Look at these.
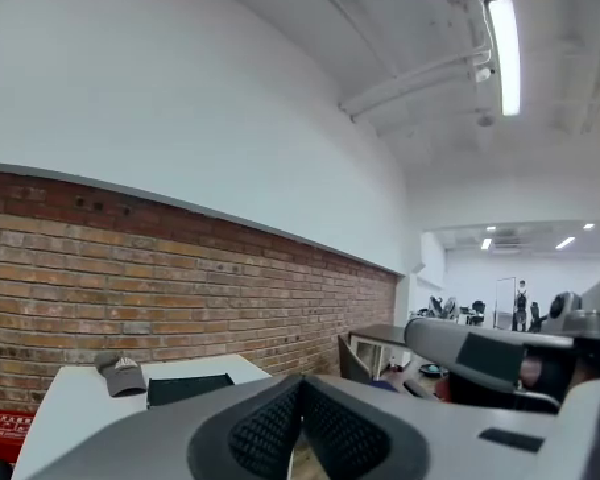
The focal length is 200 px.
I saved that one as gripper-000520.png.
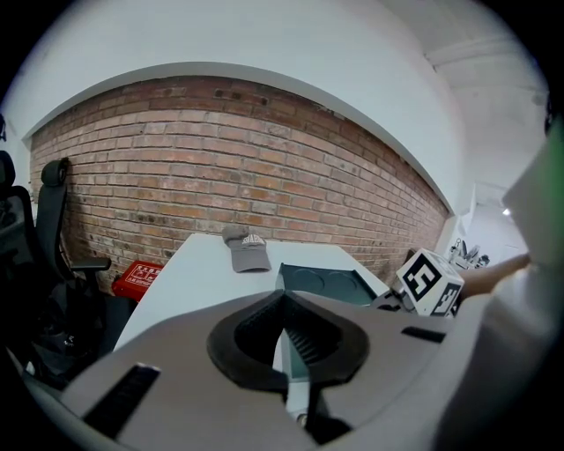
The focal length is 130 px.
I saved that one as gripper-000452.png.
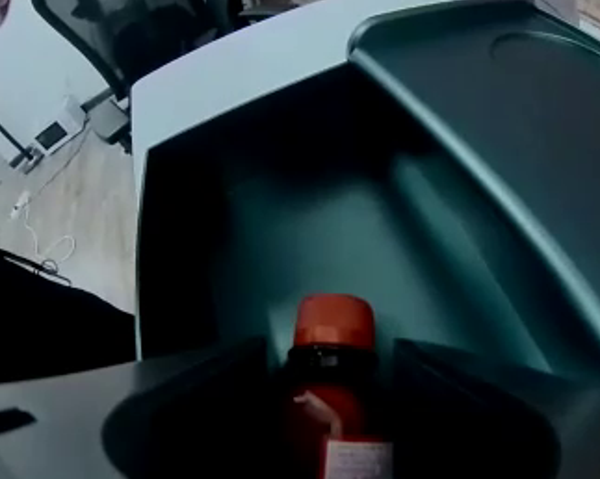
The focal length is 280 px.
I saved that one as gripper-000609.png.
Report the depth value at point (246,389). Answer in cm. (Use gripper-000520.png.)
Roughly 7.7 cm
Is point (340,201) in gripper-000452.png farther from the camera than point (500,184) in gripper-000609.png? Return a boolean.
True
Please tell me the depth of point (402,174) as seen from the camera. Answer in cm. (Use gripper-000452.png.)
Roughly 75.7 cm
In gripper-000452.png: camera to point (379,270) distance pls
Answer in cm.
Roughly 106.2 cm
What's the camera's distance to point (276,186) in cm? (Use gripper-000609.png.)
Roughly 18.0 cm
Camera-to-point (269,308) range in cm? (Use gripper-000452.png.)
Roughly 8.5 cm
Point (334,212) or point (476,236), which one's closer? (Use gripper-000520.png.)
Point (334,212)
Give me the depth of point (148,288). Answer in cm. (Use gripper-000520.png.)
Roughly 68.5 cm
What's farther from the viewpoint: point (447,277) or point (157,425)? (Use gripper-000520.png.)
Point (447,277)
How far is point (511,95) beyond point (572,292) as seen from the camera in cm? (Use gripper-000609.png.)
Roughly 3.0 cm
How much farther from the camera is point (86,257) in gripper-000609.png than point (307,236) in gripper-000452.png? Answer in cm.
64.5 cm
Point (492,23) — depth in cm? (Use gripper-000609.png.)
Roughly 10.9 cm
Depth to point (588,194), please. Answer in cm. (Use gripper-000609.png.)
Roughly 5.9 cm
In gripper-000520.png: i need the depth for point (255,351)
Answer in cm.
Roughly 99.0 cm
